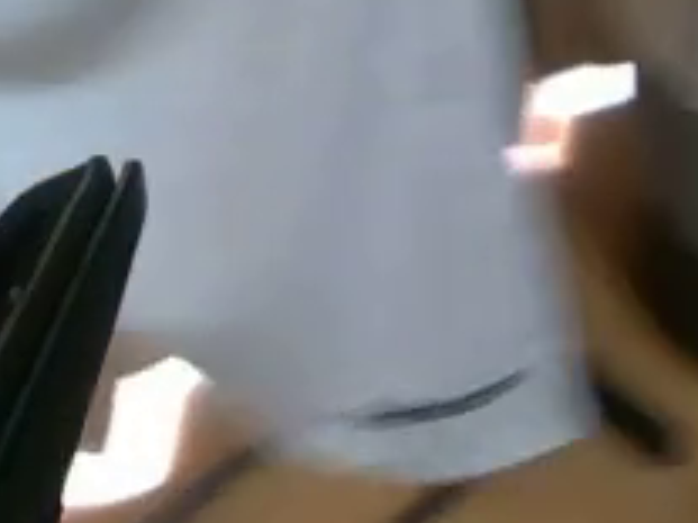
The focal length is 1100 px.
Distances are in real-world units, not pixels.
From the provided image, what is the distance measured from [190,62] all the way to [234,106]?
1.14 inches

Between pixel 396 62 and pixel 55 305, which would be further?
pixel 396 62

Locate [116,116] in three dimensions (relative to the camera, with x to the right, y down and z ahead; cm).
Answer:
(-10.4, -6.7, 51.3)

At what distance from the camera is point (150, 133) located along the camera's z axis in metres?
0.516

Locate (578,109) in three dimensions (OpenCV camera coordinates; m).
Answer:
(0.271, -0.181, 1.273)

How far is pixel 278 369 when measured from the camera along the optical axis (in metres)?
0.644

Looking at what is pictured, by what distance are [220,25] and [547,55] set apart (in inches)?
30.68

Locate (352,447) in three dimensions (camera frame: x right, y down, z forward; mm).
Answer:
(4, 119, 724)

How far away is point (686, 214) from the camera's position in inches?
35.47

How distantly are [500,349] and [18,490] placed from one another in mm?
515

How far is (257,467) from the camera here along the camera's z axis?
1036 mm

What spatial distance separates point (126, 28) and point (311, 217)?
0.438ft

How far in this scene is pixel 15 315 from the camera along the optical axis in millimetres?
126

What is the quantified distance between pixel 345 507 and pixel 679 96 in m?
0.464

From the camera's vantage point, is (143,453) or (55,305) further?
(143,453)

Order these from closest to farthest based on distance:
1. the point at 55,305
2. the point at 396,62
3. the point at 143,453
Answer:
1. the point at 55,305
2. the point at 396,62
3. the point at 143,453

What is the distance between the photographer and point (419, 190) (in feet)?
1.760

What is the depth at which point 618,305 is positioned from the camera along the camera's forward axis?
3.577ft

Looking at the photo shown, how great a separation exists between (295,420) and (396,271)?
0.156m

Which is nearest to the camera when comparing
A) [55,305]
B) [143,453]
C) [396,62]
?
[55,305]

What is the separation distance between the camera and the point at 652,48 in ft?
2.685

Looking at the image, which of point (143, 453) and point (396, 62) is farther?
point (143, 453)

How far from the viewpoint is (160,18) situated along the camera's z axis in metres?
0.454
